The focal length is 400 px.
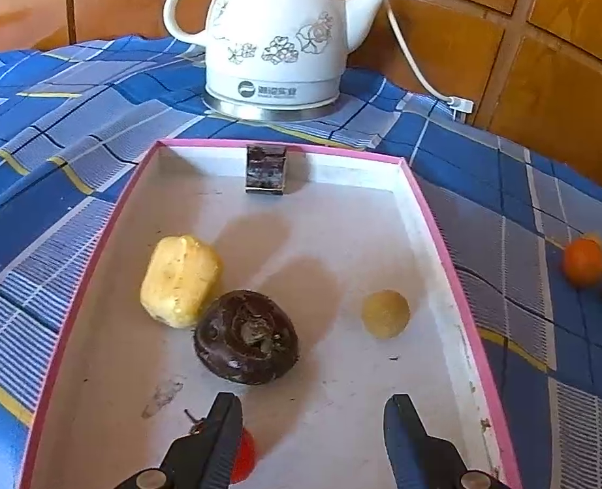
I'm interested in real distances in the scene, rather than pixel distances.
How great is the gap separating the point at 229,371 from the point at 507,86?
51.0cm

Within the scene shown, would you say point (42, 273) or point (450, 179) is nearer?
point (42, 273)

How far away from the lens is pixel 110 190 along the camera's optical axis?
28.2 cm

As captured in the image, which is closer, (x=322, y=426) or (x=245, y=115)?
(x=322, y=426)

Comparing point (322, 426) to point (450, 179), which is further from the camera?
point (450, 179)

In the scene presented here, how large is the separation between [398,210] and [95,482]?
0.829 feet

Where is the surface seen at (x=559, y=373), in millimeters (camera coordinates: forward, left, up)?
(203, -162, -75)

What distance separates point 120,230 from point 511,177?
14.93 inches

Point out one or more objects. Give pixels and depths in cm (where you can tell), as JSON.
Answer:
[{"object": "pink-rimmed white tray", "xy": [452, 274], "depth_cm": 20.8}, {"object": "dark round fruit", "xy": [246, 336], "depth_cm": 16.5}, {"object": "small tan ball", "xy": [384, 313], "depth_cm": 19.2}, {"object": "white electric kettle", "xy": [279, 36], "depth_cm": 33.8}, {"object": "red cherry tomato", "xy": [244, 454]}, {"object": "yellow fruit", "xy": [181, 281], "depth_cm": 18.4}]

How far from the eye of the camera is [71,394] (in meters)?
0.146

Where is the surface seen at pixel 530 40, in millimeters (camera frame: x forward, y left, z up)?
(413, -292, 279)

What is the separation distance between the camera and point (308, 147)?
0.290m

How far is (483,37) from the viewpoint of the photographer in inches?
17.29

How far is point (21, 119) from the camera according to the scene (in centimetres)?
38.3

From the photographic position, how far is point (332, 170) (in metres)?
0.300

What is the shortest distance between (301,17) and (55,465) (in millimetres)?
380

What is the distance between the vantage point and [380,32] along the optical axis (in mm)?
489

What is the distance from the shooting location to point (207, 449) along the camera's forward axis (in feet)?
0.270
